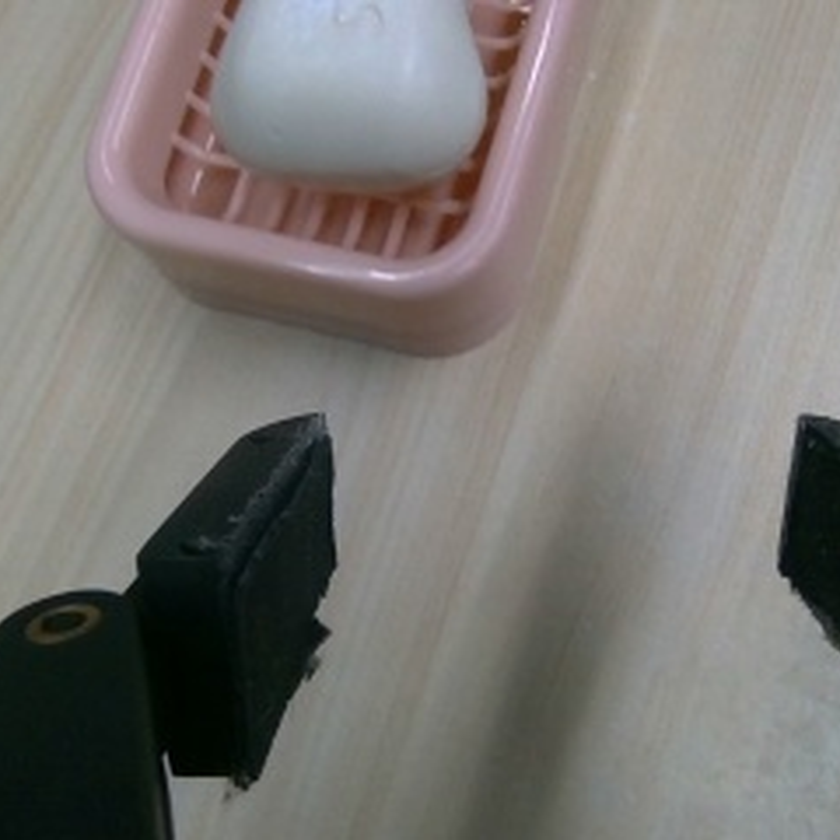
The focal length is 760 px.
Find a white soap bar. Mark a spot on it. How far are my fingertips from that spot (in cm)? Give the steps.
Where the fingertips would meet: at (558, 470), depth: about 11.4 cm
White soap bar: at (351, 92), depth: about 13.0 cm
Forward = object depth - fingertip depth = 13.0 - 11.4 = 1.6 cm
Right of the fingertips: about -3.4 cm
Down from the fingertips: about -6.4 cm
Straight-line distance = sqrt(forward^2 + right^2 + down^2) = sqrt(1.6^2 + (-3.4)^2 + (-6.4)^2) = 7.4 cm
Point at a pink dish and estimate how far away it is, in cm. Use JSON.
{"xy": [386, 271], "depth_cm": 13.7}
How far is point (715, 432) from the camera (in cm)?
16.0
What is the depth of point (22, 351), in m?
0.17
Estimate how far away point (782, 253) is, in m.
0.17
